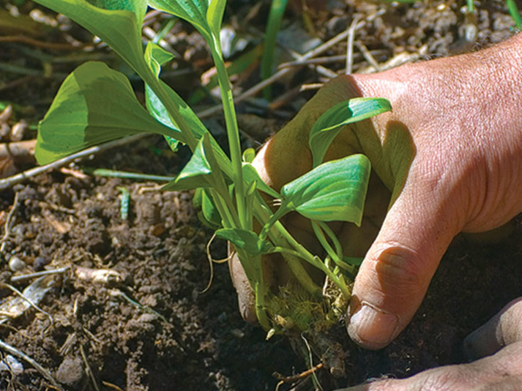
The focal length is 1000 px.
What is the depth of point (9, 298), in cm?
51.5
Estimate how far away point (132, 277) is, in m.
0.526
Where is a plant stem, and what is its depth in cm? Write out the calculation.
Pixel: (231, 135)
Opposite edges: (217, 39), (246, 227)
Size in pixels = √((246 - 217)² + (227 - 39)²) = 190 px
Actual size ≈ 8.1 cm
Distance from the camera = focal length × actual size / size in pixels = 1000 × 8.1 / 190 = 42.6 cm
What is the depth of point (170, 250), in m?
0.538
